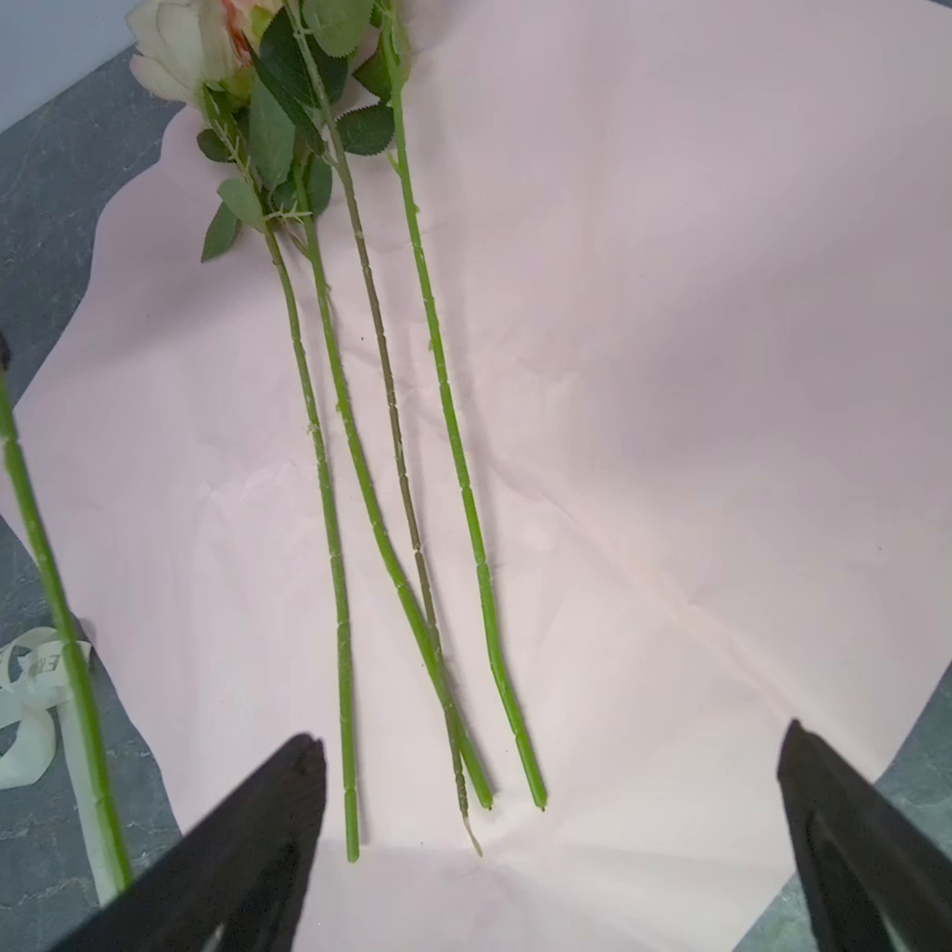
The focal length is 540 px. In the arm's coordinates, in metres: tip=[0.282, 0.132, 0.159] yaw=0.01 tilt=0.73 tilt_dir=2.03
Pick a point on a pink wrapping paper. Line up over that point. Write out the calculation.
Pink wrapping paper: at (771, 330)
Where the gripper would land: (668, 644)
Gap right in the picture ≈ 0.049 m
Gap up in the picture ≈ 0.124 m
Picture right, in the arm's axes = (cos(yaw), sin(yaw)) = (cos(0.01), sin(0.01)) = (1.000, 0.010)
Picture up, in the arm's axes = (-sin(yaw), cos(yaw)) = (-0.010, 1.000)
Move = gap right · picture right + gap up · picture up = 0.049 · (1.000, 0.010) + 0.124 · (-0.010, 1.000) = (0.048, 0.124) m
Goal = tip + move = (0.282, 0.132) + (0.048, 0.124) = (0.330, 0.256) m
Distance to move = √(0.048² + 0.124²) = 0.133 m
Lined up already (within 0.02 m)? 0.133 ≥ 0.02, so no
